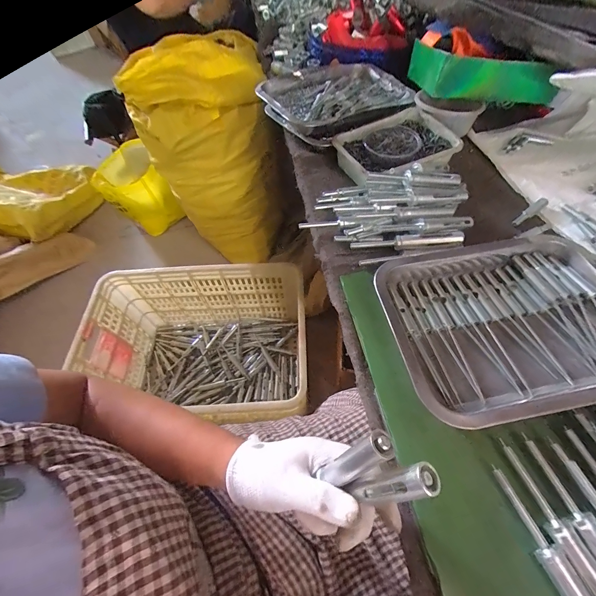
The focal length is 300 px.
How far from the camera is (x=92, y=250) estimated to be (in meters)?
1.40

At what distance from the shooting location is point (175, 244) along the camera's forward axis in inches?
53.49

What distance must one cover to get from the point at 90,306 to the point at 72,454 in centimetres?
69.4

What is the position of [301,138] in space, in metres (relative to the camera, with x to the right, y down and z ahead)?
(0.007, -0.275, 0.508)

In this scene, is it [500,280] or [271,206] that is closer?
[500,280]

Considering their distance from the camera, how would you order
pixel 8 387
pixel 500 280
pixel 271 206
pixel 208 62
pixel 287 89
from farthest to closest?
1. pixel 271 206
2. pixel 208 62
3. pixel 287 89
4. pixel 500 280
5. pixel 8 387

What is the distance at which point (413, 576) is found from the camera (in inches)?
9.16

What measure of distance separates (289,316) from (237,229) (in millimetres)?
353

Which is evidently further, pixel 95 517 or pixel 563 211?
pixel 563 211

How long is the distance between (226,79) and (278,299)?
0.57m

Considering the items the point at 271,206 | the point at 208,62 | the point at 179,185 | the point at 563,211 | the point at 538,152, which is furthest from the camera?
the point at 271,206

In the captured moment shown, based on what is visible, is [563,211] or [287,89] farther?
[287,89]

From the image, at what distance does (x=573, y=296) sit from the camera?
33.0cm

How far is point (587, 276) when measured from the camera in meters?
0.34

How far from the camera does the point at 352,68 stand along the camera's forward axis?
60.8 centimetres

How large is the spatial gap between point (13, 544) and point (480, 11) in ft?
2.46

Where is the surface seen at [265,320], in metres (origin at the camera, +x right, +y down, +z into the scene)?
(-0.110, 0.077, 1.003)

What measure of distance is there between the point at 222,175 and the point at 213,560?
0.81m

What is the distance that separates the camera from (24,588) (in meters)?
0.14

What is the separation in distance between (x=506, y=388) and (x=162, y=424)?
1.140 ft

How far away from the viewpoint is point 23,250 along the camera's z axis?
3.569ft

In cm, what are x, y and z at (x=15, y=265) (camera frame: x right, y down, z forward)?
(-103.2, -12.0, 107.9)

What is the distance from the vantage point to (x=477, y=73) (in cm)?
49.7
